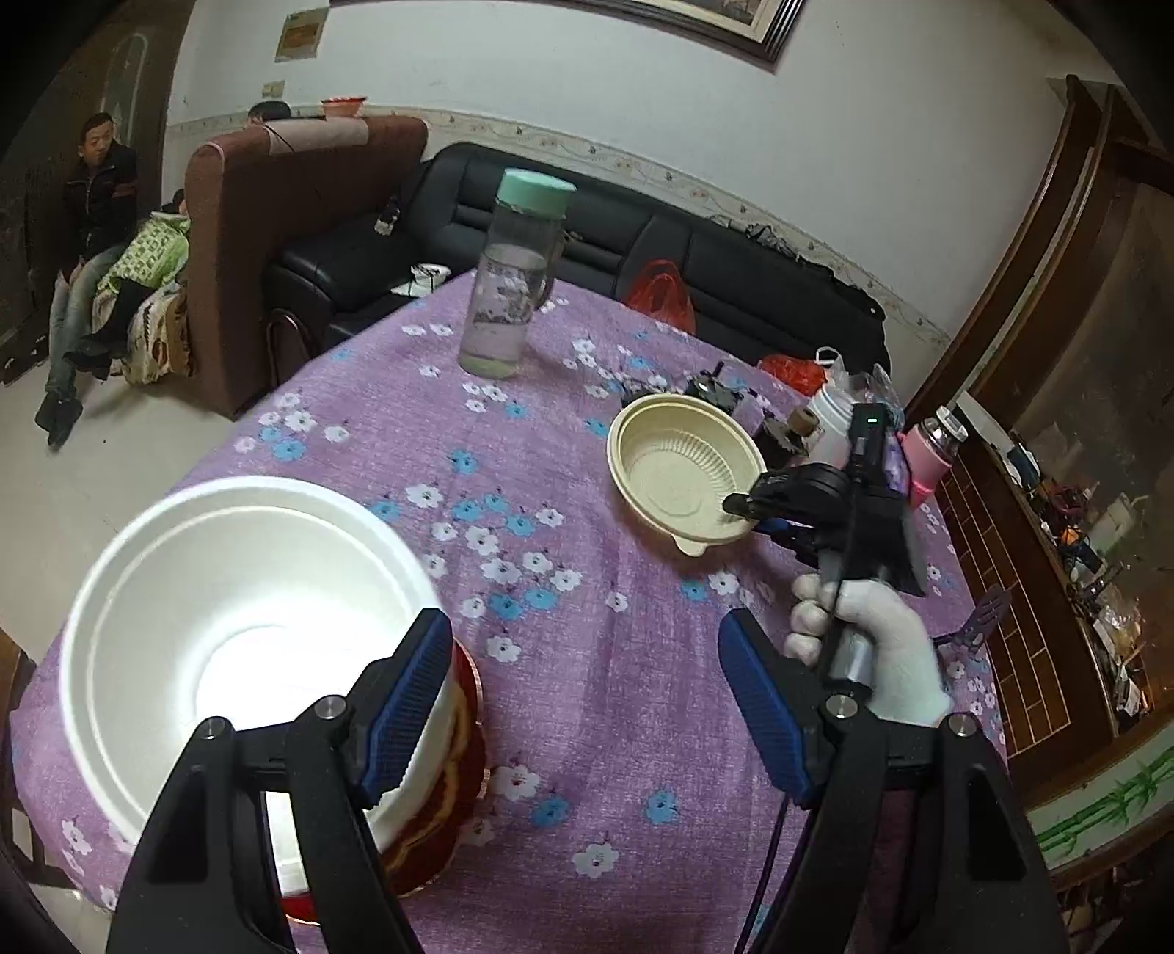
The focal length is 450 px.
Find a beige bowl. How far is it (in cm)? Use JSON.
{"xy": [679, 455], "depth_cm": 40.7}
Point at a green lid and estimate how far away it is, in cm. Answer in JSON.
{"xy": [536, 194], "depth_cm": 32.1}
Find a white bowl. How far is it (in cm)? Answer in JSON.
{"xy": [246, 597], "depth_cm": 15.0}
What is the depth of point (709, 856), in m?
0.20
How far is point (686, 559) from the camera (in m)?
0.37
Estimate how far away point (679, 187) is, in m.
1.36
